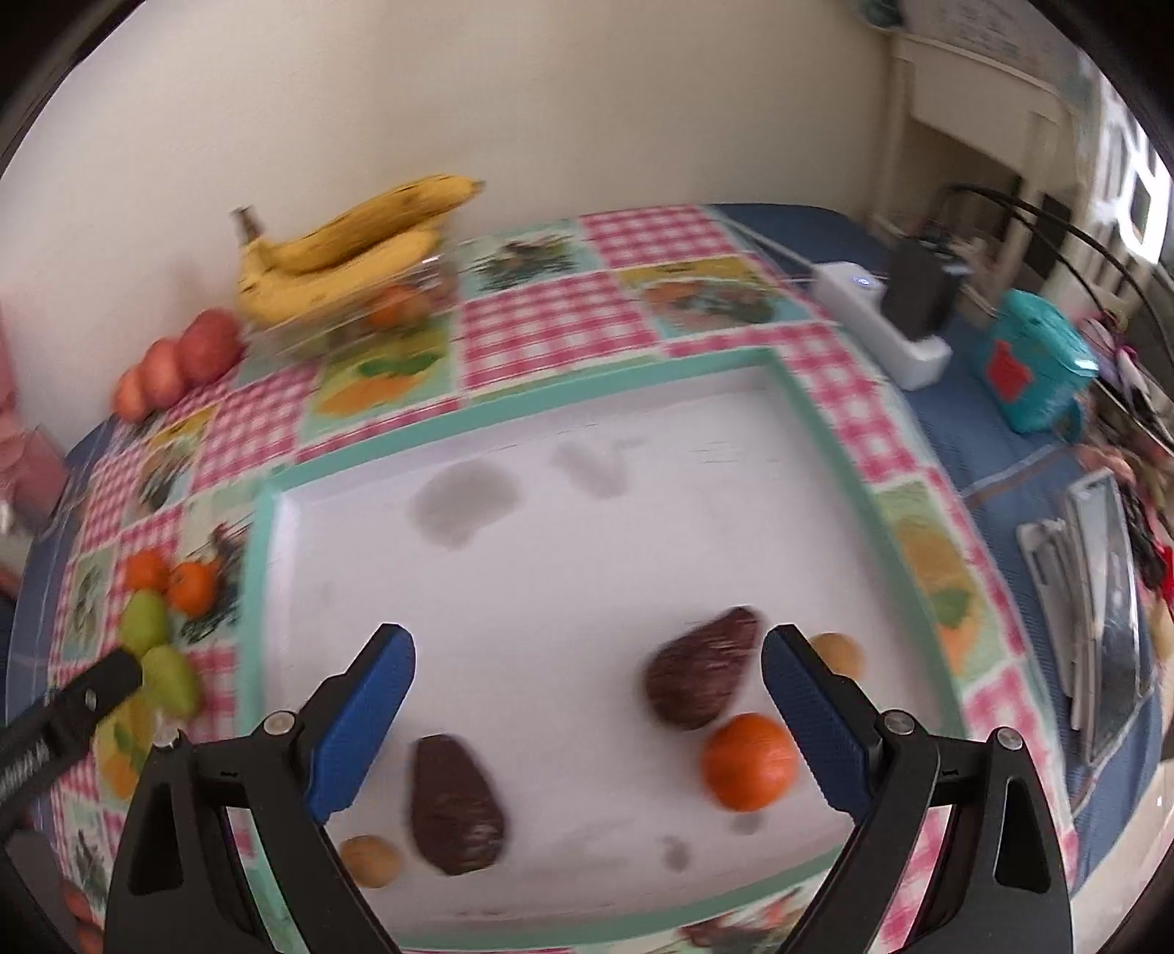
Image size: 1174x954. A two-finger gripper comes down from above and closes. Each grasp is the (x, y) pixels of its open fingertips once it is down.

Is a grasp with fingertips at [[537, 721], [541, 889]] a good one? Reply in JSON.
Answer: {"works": false, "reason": "slips"}

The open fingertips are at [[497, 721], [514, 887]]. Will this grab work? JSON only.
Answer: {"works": false, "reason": "slips"}

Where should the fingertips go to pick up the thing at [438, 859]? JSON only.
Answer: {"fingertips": [[398, 816], [526, 780]]}

